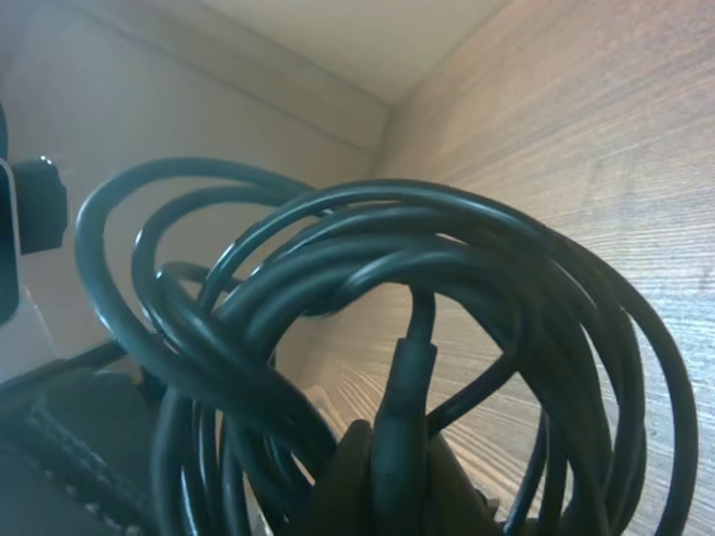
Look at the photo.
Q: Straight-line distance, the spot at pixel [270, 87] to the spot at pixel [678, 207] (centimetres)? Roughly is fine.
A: They're about 78 centimetres apart.
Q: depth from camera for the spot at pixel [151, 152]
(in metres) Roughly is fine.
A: Depth: 0.84 metres.
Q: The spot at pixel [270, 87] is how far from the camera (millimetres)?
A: The spot at pixel [270, 87] sits about 900 millimetres away.
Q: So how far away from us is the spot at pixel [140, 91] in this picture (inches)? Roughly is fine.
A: Estimated at 33 inches.
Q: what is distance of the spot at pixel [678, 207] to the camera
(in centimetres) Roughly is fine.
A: 26 centimetres, roughly.
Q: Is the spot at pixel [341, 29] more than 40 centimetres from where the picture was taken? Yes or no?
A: Yes
